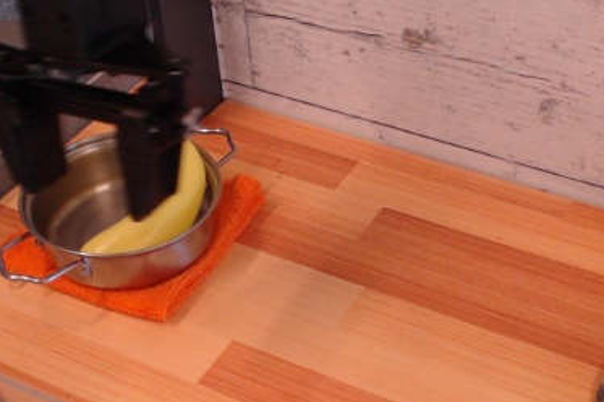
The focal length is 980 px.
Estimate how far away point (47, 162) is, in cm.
42.0
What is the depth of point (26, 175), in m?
0.410
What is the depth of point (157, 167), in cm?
37.7
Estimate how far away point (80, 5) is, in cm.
35.4
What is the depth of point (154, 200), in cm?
38.7
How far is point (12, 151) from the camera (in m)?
0.402
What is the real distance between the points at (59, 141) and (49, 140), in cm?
0.6
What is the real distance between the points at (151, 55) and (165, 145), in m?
0.033
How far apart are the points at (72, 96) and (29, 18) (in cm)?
3.3
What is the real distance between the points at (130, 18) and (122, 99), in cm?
3.2
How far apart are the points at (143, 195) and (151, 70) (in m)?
0.051
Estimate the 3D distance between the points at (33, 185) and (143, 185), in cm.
6.4
